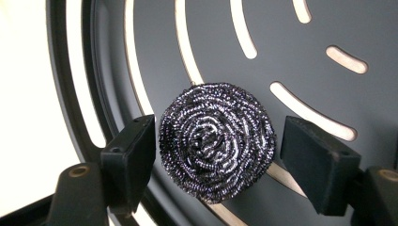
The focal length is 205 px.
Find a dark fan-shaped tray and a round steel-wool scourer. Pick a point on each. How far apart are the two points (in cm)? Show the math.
Dark fan-shaped tray: pixel (290, 42), depth ≈ 13.2 cm
Round steel-wool scourer: pixel (216, 145), depth ≈ 7.7 cm
Gap across the image ≈ 7.8 cm
Depth gap = 13.2 − 7.7 = 5.5 cm
Distance = √(gap across the image² + depth gap²) = √(7.8² + 5.5²) = 9.5 cm
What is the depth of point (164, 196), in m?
0.135
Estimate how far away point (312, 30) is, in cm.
13.0
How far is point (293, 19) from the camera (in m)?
0.133
